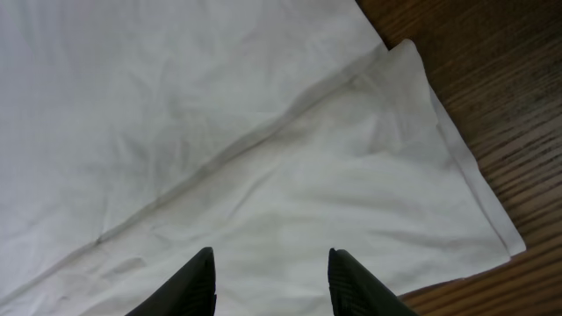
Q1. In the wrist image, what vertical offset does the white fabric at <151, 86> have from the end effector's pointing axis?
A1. Aligning the fingers with the white fabric at <151, 86>, as seen in the wrist camera, takes a vertical move of 1.6 in up.

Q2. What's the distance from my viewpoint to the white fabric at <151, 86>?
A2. The white fabric at <151, 86> appears at a camera distance of 6.6 in.

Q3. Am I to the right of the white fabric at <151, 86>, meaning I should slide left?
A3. yes

